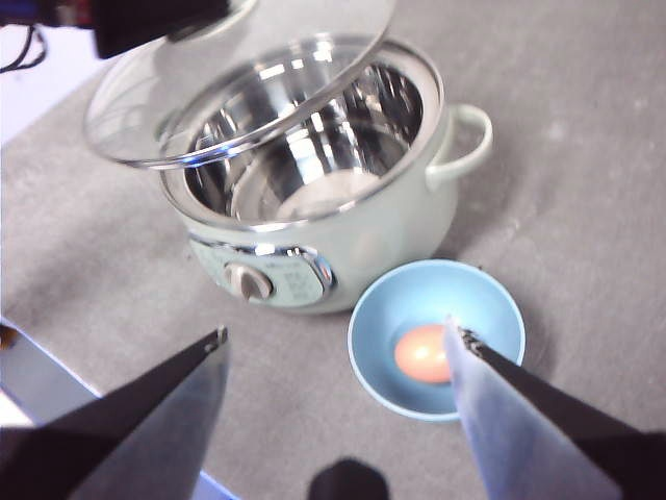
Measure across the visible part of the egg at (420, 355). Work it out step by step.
Real span ≈ 4.0 cm
Opposite edges: (417, 327), (424, 383)
Span in the image = √((424 − 417)² + (383 − 327)²) = 56 px
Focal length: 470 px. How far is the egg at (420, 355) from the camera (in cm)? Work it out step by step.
Depth = focal length × real span ÷ span in the image = 470 × 4.0 ÷ 56 = 33.6 cm
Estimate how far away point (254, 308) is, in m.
0.441
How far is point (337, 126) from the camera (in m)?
0.471
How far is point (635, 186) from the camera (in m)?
0.425
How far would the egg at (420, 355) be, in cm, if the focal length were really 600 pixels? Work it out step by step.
Depth = focal length × real span ÷ span in the image = 600 × 4.0 ÷ 56 = 42.9 cm
